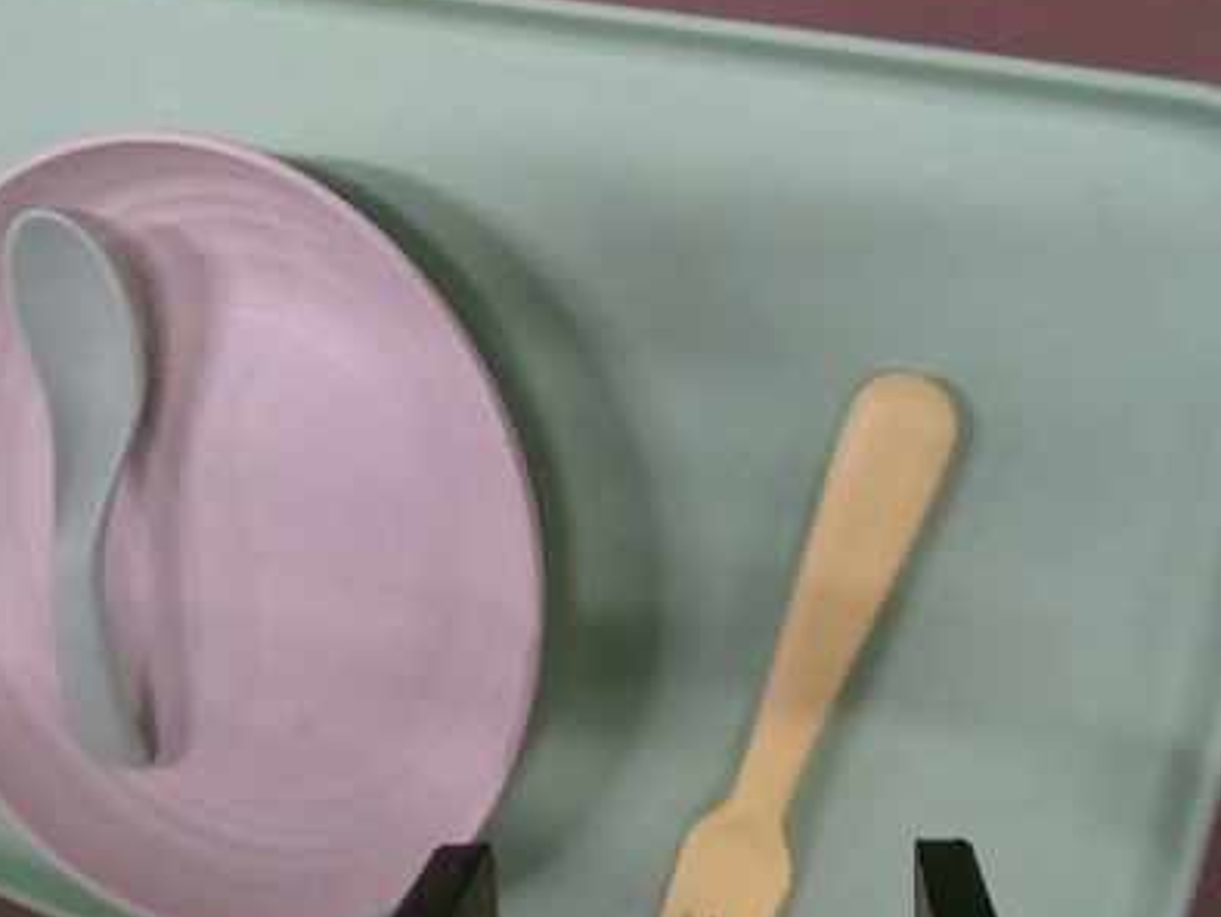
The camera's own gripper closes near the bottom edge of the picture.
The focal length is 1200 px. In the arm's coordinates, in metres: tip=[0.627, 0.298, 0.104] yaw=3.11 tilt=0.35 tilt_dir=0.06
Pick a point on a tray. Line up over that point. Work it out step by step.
Tray: pixel (689, 221)
Where the gripper would land: (886, 667)
Offset right in the image ~ -0.042 m
Offset up in the image ~ 0.095 m
Image right, in the arm's axes = (cos(yaw), sin(yaw)) = (cos(3.11), sin(3.11)) = (-1.000, 0.032)
Image up, in the arm's axes = (-sin(yaw), cos(yaw)) = (-0.032, -1.000)
Move = offset right * image right + offset up * image up = -0.042 * (-1.000, 0.032) + 0.095 * (-0.032, -1.000) = (0.039, -0.096) m
Goal = tip + move = (0.627, 0.298) + (0.039, -0.096) = (0.666, 0.202) m
Length of the move = sqrt(0.039**2 + (-0.096)**2) = 0.104 m
Lined up already (within 0.02 m)? 0.104 >= 0.02, so no
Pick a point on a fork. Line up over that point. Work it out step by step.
Fork: pixel (894, 444)
Where the gripper would land: (886, 667)
Offset right in the image ~ 0.002 m
Offset up in the image ~ 0.049 m
Image right, in the arm's axes = (cos(yaw), sin(yaw)) = (cos(3.11), sin(3.11)) = (-1.000, 0.032)
Image up, in the arm's axes = (-sin(yaw), cos(yaw)) = (-0.032, -1.000)
Move = offset right * image right + offset up * image up = 0.002 * (-1.000, 0.032) + 0.049 * (-0.032, -1.000) = (-0.004, -0.049) m
Goal = tip + move = (0.627, 0.298) + (-0.004, -0.049) = (0.623, 0.249) m
Length of the move = sqrt((-0.004)**2 + (-0.049)**2) = 0.049 m
Lined up already (within 0.02 m)? 0.049 >= 0.02, so no
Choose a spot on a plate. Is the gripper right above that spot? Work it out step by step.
Plate: pixel (323, 552)
Where the gripper would land: (886, 667)
Offset right in the image ~ -0.143 m
Offset up in the image ~ 0.018 m
Image right, in the arm's axes = (cos(yaw), sin(yaw)) = (cos(3.11), sin(3.11)) = (-1.000, 0.032)
Image up, in the arm's axes = (-sin(yaw), cos(yaw)) = (-0.032, -1.000)
Move = offset right * image right + offset up * image up = -0.143 * (-1.000, 0.032) + 0.018 * (-0.032, -1.000) = (0.142, -0.023) m
Goal = tip + move = (0.627, 0.298) + (0.142, -0.023) = (0.769, 0.275) m
Length of the move = sqrt(0.142**2 + (-0.023)**2) = 0.144 m
Lined up (within 0.02 m)? 0.144 >= 0.02, so no
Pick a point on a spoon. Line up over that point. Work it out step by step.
Spoon: pixel (75, 314)
Where the gripper would land: (886, 667)
Offset right in the image ~ -0.196 m
Offset up in the image ~ 0.077 m
Image right, in the arm's axes = (cos(yaw), sin(yaw)) = (cos(3.11), sin(3.11)) = (-1.000, 0.032)
Image up, in the arm's axes = (-sin(yaw), cos(yaw)) = (-0.032, -1.000)
Move = offset right * image right + offset up * image up = -0.196 * (-1.000, 0.032) + 0.077 * (-0.032, -1.000) = (0.194, -0.083) m
Goal = tip + move = (0.627, 0.298) + (0.194, -0.083) = (0.821, 0.215) m
Length of the move = sqrt(0.194**2 + (-0.083)**2) = 0.211 m
Lined up already (within 0.02 m)? 0.211 >= 0.02, so no
